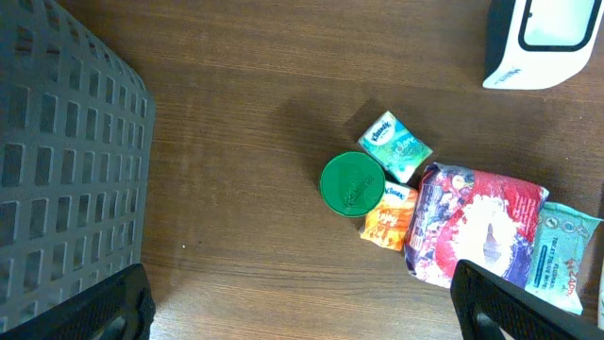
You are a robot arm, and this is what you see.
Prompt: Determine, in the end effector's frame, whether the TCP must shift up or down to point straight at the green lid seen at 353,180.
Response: down

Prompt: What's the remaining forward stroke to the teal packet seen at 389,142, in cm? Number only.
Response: 26.8

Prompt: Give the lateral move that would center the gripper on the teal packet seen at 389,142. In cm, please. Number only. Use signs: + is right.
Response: 10.1

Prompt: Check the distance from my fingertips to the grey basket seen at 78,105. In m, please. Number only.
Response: 0.256

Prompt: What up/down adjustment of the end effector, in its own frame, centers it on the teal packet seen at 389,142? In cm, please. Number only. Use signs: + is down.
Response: 5.6

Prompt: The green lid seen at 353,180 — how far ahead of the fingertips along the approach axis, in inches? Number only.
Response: 8.0

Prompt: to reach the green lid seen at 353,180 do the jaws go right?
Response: Yes

